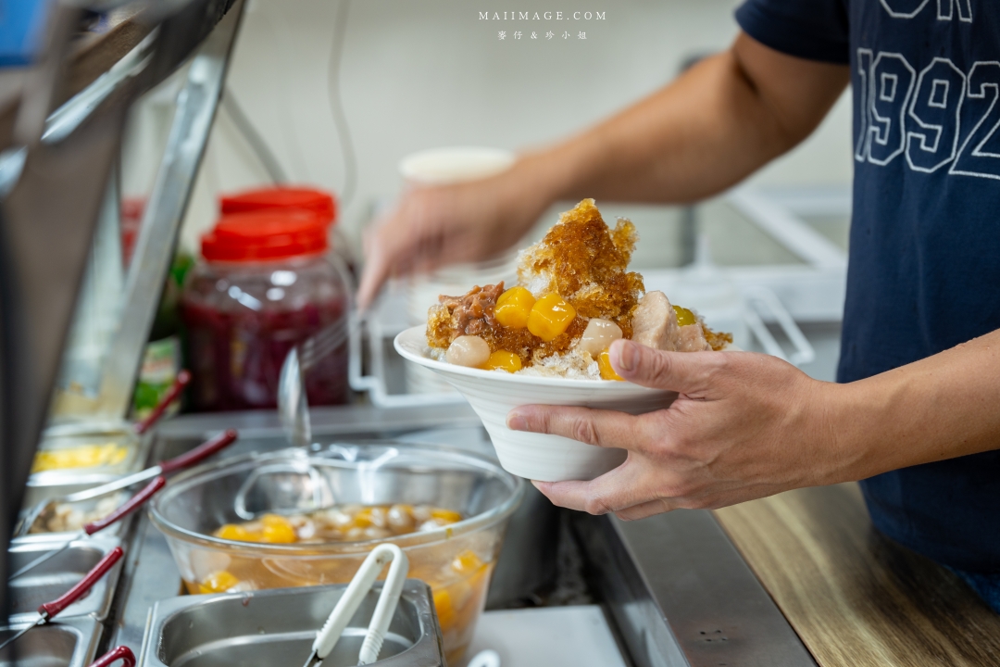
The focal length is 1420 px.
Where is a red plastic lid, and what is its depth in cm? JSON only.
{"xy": [264, 236], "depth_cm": 132.6}
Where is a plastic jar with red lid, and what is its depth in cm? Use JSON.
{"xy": [263, 310], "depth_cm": 131.6}
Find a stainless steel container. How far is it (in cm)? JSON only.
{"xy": [85, 474], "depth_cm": 105.5}
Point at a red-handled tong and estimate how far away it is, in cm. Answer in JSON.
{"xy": [134, 479], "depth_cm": 105.3}
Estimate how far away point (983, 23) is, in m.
0.879
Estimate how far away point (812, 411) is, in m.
0.786
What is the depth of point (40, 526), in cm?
99.5
